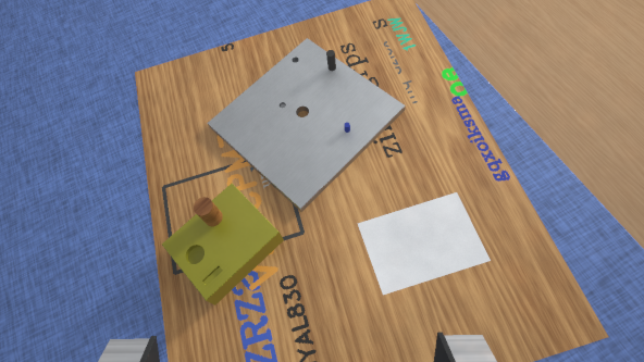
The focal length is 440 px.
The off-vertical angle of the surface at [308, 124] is 90°.
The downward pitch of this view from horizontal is 66°.
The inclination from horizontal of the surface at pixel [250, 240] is 0°.
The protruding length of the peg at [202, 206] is 0.03 m.
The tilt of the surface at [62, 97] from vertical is 90°.
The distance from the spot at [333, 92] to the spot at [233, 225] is 0.16 m.
